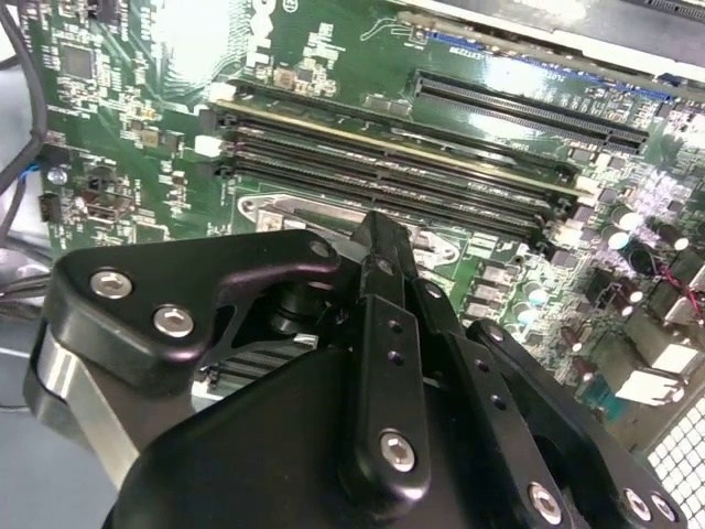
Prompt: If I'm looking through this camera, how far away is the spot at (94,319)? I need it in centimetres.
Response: 6.4 centimetres

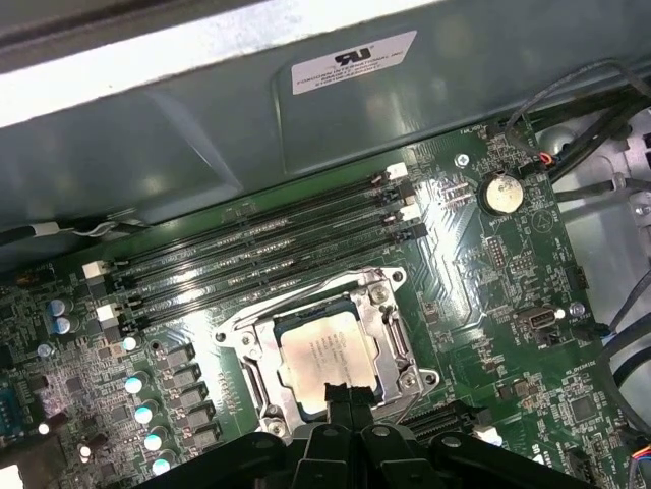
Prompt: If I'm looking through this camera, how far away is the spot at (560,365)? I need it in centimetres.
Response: 21.7 centimetres

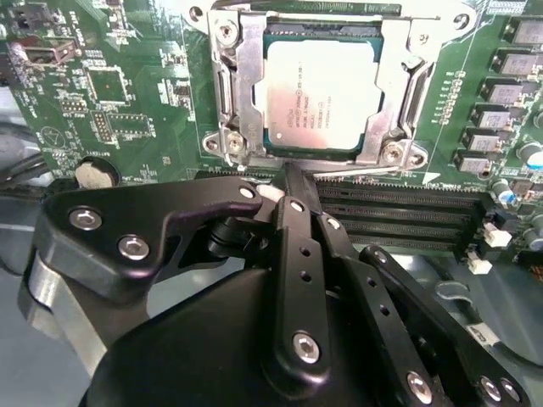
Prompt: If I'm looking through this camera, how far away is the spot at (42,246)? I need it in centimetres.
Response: 6.8 centimetres

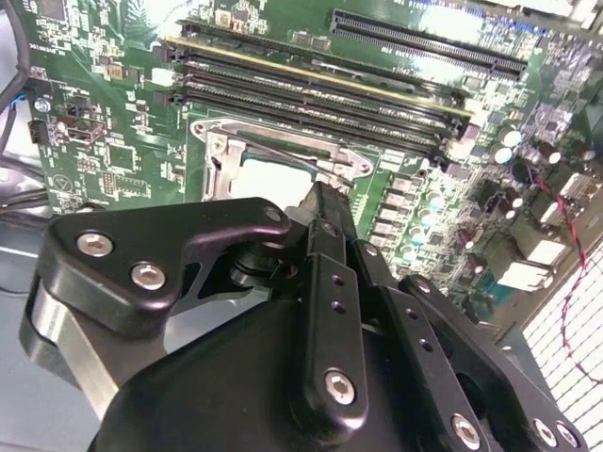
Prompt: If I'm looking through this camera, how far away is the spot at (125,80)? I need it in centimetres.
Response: 19.6 centimetres

